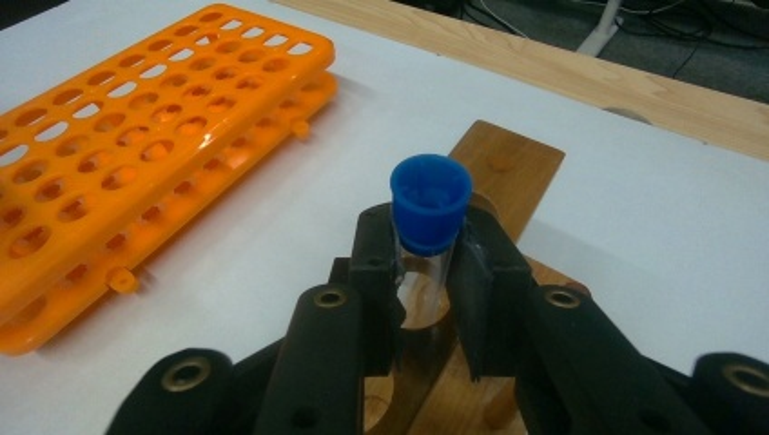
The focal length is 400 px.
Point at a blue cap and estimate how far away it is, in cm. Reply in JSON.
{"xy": [430, 183], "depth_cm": 7.2}
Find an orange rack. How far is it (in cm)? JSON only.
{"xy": [126, 147], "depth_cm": 20.7}
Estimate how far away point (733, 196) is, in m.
0.228
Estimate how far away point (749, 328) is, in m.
0.181
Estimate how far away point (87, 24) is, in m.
0.395
